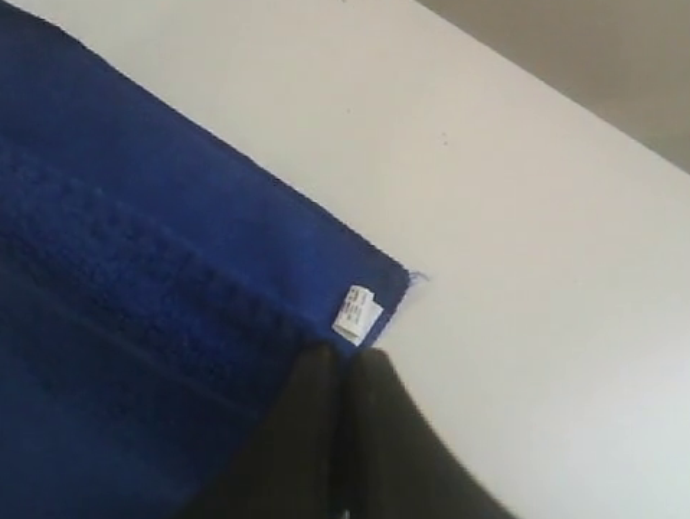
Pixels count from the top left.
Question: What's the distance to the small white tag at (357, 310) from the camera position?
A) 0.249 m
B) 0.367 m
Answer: B) 0.367 m

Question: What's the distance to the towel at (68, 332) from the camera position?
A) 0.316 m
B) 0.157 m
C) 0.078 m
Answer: A) 0.316 m

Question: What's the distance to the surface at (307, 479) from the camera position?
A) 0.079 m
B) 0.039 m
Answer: A) 0.079 m

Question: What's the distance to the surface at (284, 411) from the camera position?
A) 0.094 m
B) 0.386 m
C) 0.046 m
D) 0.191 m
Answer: A) 0.094 m

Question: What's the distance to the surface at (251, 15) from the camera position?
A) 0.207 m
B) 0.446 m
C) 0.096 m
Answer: B) 0.446 m

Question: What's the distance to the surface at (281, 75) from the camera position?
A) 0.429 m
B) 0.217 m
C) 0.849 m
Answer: A) 0.429 m

